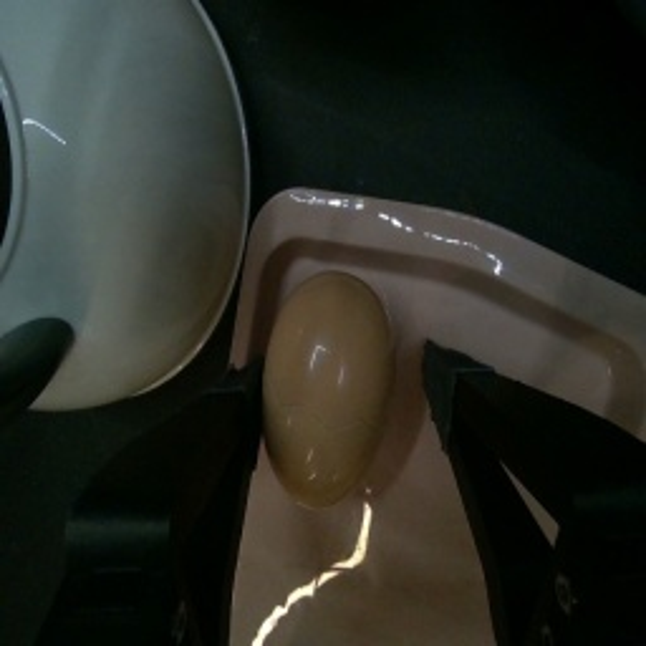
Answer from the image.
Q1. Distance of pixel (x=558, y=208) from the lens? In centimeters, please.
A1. 14.5

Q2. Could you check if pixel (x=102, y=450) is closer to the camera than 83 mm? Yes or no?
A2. No

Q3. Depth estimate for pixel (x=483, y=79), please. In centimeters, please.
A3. 14.3

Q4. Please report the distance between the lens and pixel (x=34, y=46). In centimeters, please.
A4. 8.2

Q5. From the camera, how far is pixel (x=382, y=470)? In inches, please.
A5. 6.3

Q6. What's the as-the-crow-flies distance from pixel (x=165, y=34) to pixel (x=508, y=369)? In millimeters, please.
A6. 139

